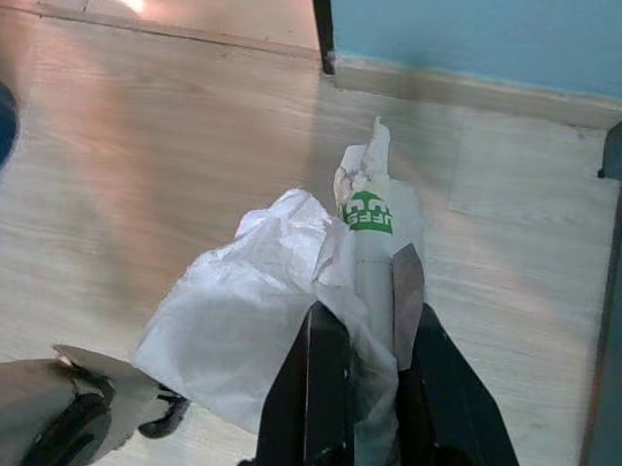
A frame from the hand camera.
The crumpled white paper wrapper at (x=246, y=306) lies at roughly 123 mm from the camera.
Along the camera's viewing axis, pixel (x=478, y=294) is 660 mm out.
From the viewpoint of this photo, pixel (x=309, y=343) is 77 mm away.
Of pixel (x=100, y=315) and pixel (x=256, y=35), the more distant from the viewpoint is pixel (x=256, y=35).
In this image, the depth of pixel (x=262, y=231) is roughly 127 mm.
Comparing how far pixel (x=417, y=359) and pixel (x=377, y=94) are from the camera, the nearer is pixel (x=417, y=359).
